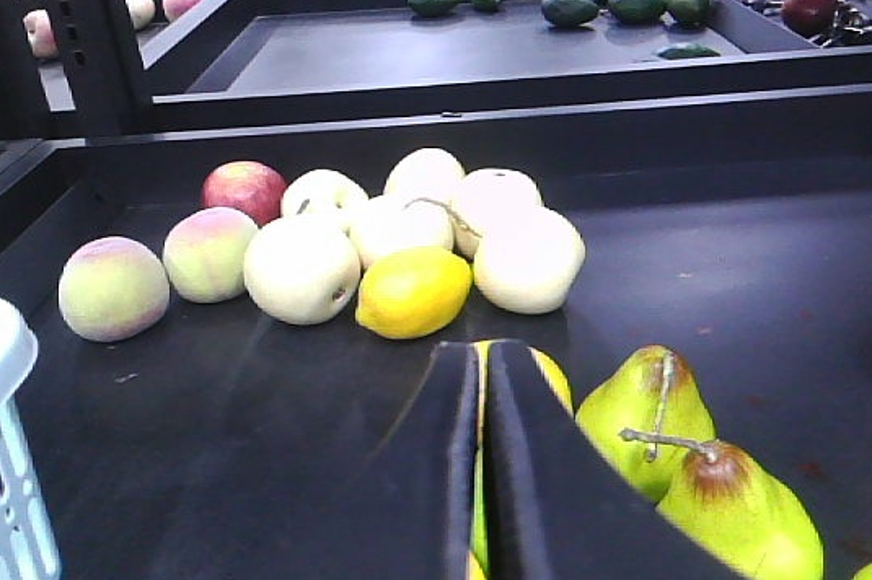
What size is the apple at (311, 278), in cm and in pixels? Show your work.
Physical size ~ 8.5 cm
Edges: (256, 235), (345, 304)
Apparent size = sqrt((345 - 256)**2 + (304 - 235)**2) = 113 px
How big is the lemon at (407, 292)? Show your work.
Physical size ~ 8.1 cm
Edges: (359, 292), (468, 292)
Apparent size = 468 - 359 = 109 px
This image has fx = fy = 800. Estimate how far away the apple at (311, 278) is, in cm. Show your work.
Depth = focal length * physical size / apparent size = 800 * 8.5 / 113 = 60.2 cm
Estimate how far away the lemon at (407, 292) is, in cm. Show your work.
Depth = focal length * physical size / apparent size = 800 * 8.1 / 109 = 59.4 cm
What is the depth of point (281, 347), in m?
0.607
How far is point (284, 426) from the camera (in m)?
0.528
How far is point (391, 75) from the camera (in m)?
1.199
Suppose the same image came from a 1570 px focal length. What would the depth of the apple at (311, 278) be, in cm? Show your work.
Depth = focal length * physical size / apparent size = 1570 * 8.5 / 113 = 118.1 cm
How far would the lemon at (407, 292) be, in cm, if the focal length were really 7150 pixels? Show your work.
Depth = focal length * physical size / apparent size = 7150 * 8.1 / 109 = 531.3 cm
